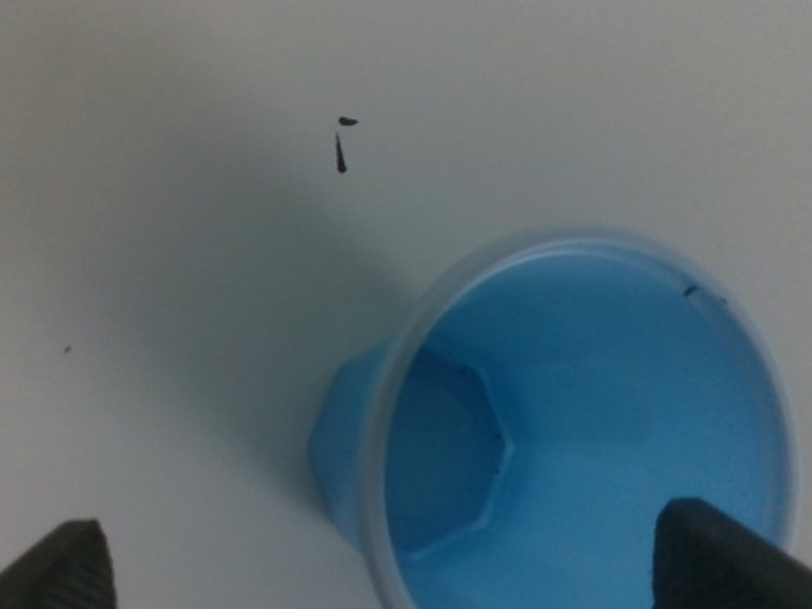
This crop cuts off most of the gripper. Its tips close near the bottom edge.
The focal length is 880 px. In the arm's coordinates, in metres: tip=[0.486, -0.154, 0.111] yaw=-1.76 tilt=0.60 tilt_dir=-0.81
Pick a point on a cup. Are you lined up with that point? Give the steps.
Cup: pixel (593, 461)
Going straight down, the gripper lands at: (253, 539)
Gap right in the picture ≈ 0.061 m
Gap up in the picture ≈ 0.015 m
Picture right, in the arm's axes = (cos(yaw), sin(yaw)) = (cos(-1.76), sin(-1.76)) = (-0.188, -0.982)
Picture up, in the arm's axes = (-sin(yaw), cos(yaw)) = (0.982, -0.188)
Move = gap right × picture right + gap up × picture up = 0.061 × (-0.188, -0.982) + 0.015 × (0.982, -0.188) = (0.003, -0.063) m
Goal = tip + move = (0.486, -0.154) + (0.003, -0.063) = (0.489, -0.217) m
Length of the move = √(0.003² + (-0.063)²) = 0.063 m
Lined up (within 0.02 m)? 0.063 ≥ 0.02, so no
